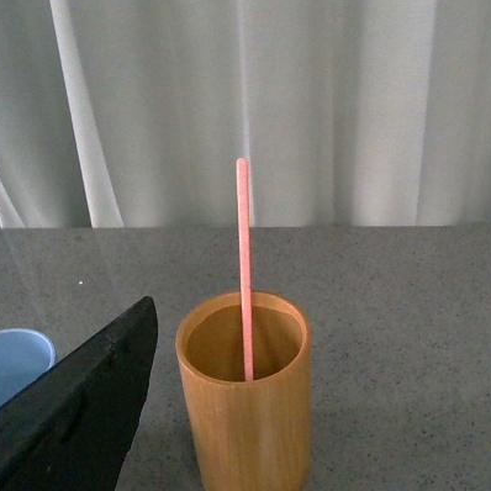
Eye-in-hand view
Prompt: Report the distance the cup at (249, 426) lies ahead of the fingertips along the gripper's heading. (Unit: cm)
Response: 10.2 cm.

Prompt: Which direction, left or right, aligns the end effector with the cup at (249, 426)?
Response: Left.

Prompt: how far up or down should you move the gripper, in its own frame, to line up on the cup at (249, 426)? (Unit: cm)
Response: Down: 18.2 cm.

